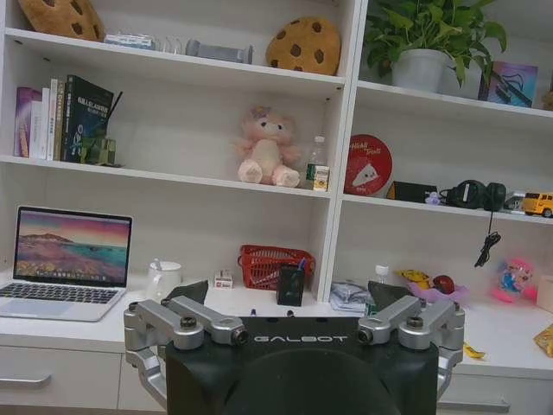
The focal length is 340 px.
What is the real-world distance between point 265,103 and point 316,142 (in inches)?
10.19

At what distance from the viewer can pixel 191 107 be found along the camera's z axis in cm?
121.6

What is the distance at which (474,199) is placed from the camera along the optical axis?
111.7 centimetres

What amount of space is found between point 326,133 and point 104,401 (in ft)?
3.236

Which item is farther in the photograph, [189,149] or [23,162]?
[189,149]

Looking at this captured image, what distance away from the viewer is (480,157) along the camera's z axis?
1332 mm

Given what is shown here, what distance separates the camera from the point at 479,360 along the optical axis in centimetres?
79.1

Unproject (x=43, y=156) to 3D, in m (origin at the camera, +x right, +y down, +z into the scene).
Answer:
(-0.690, -0.161, 1.011)

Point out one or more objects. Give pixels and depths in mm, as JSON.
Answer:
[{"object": "white mug", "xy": [162, 278], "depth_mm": 900}, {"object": "red basket", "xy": [275, 264], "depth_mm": 1111}, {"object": "open silver laptop", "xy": [69, 255], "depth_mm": 935}, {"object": "black pen cup", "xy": [291, 285], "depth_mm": 1008}]

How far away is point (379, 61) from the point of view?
113.2cm

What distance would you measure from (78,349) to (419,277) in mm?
1101

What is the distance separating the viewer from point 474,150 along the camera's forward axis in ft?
4.354

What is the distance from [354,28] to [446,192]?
28.22 inches

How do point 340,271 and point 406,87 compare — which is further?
point 340,271

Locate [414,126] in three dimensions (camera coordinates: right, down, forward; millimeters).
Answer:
(546, -321, 1295)

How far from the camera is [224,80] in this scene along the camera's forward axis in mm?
1111

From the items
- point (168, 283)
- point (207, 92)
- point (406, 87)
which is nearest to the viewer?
point (168, 283)

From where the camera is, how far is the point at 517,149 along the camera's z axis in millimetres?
1342
